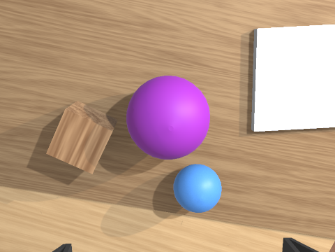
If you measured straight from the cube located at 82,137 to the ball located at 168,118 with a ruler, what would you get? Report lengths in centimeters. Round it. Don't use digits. seven centimetres
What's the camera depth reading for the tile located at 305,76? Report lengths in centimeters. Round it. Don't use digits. twenty-six centimetres
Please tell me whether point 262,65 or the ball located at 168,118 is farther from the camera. point 262,65
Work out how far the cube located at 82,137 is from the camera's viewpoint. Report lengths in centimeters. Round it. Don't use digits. twenty-three centimetres
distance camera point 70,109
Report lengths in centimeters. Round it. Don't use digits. twenty-three centimetres
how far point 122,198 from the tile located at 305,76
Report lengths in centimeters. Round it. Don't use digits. twenty centimetres
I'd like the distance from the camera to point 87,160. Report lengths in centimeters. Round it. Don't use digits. twenty-four centimetres
